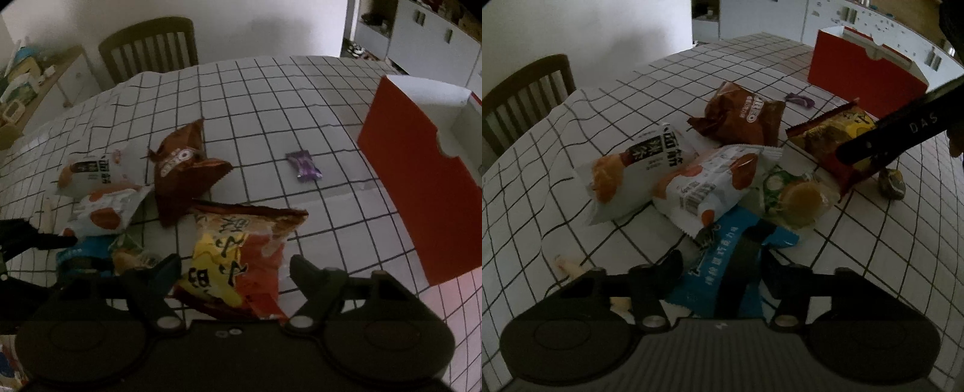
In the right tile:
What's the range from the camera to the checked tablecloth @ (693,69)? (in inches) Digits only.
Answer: 13.9
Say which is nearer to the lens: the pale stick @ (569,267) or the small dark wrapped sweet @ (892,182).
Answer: pale stick
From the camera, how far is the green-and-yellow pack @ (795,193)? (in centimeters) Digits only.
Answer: 16.5
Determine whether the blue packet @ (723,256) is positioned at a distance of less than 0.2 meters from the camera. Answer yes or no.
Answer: Yes.
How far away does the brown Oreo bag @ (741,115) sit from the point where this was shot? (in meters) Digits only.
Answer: 0.208
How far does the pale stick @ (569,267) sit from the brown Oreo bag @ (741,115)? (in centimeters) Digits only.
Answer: 20.8
